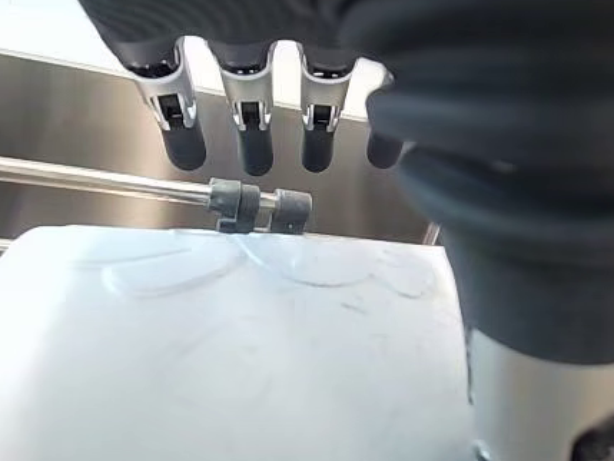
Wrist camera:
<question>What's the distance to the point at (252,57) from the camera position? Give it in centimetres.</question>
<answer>about 12.6 centimetres</answer>
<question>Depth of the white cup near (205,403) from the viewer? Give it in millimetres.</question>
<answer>about 80 millimetres</answer>
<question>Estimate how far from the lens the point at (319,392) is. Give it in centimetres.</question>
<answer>about 8.2 centimetres</answer>
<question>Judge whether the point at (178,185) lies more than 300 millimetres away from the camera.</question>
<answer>no</answer>
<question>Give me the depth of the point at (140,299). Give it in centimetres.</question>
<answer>about 8.5 centimetres</answer>
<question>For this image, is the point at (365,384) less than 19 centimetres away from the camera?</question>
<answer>yes</answer>
